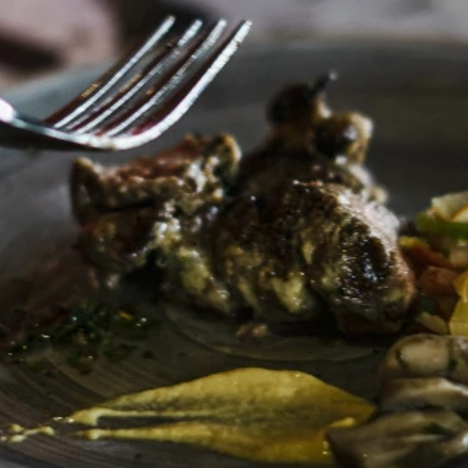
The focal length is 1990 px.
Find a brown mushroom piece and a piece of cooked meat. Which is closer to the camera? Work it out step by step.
Brown mushroom piece: at (406, 444), depth ~ 44.4 cm
Piece of cooked meat: at (257, 220), depth ~ 53.1 cm
Compare the depths: 44.4 < 53.1
Answer: brown mushroom piece
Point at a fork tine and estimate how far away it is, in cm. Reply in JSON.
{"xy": [153, 82], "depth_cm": 53.6}
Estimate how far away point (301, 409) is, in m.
0.48
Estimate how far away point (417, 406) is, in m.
0.45
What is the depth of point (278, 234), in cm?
52.4
